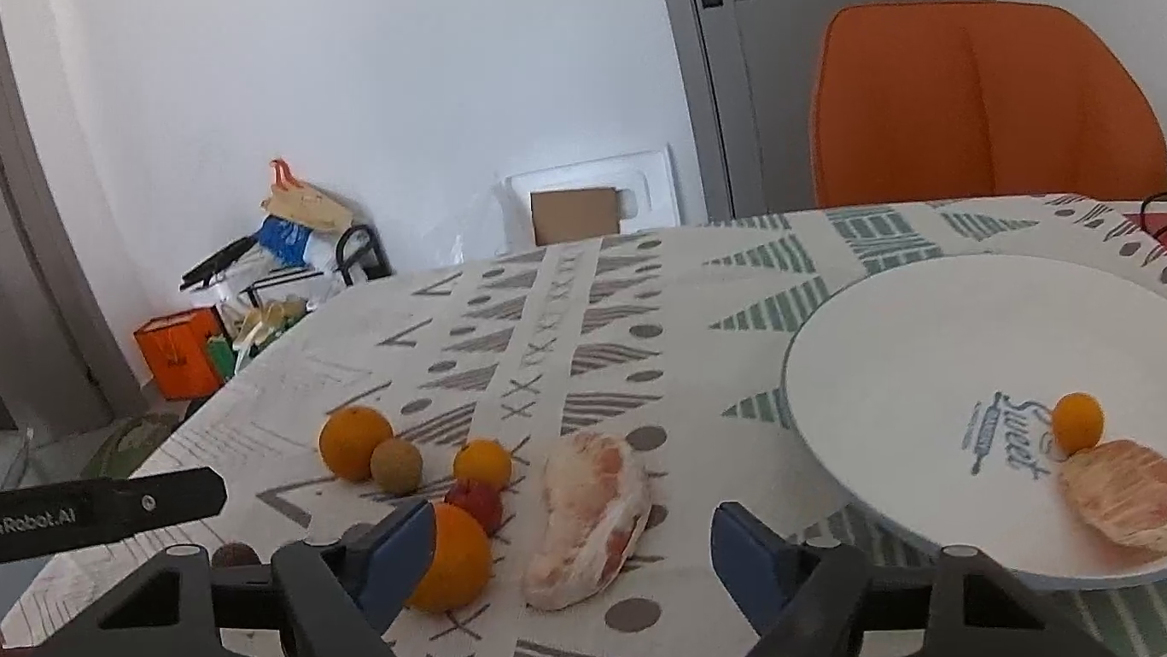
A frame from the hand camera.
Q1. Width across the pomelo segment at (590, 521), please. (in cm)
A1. 3.6 cm.

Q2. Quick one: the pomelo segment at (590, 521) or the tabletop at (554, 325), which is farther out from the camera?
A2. The tabletop.

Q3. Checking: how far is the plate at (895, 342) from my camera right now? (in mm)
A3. 262 mm.

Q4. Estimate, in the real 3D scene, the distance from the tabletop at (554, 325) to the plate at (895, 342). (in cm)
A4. 20.7 cm.

